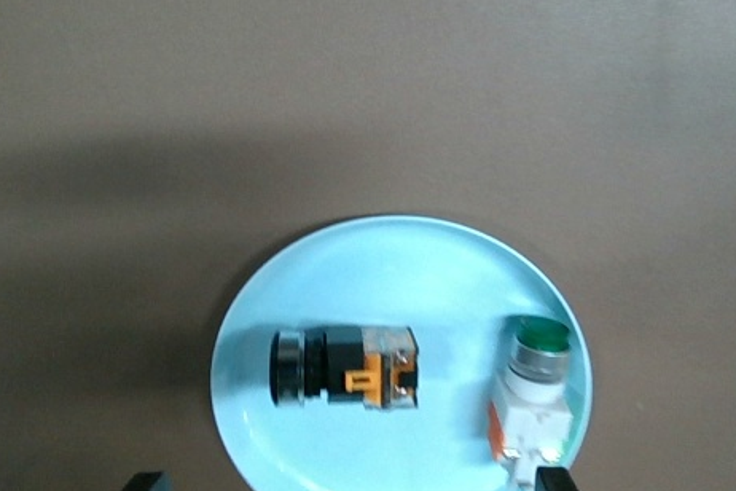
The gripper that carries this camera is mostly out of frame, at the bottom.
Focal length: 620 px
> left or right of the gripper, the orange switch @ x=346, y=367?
Left
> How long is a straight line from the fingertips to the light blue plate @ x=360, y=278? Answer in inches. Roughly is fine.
Approximately 6 inches
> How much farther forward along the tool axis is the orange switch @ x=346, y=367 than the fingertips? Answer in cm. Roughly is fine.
Approximately 11 centimeters
